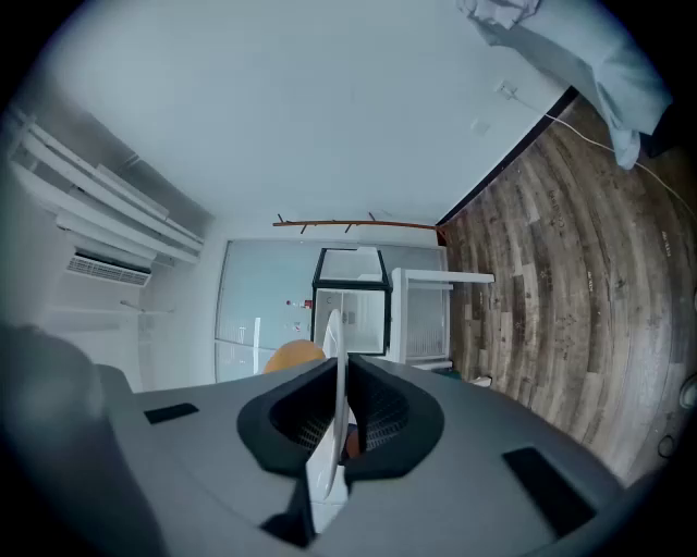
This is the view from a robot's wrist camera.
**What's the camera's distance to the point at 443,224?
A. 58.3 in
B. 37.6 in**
A

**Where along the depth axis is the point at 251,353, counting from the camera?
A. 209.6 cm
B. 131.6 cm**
B

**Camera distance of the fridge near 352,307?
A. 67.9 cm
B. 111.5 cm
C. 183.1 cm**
B

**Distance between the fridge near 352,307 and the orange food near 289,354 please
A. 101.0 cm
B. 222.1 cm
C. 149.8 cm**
A

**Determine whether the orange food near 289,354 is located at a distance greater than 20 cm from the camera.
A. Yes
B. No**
B

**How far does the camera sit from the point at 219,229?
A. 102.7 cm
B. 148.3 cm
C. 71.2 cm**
B

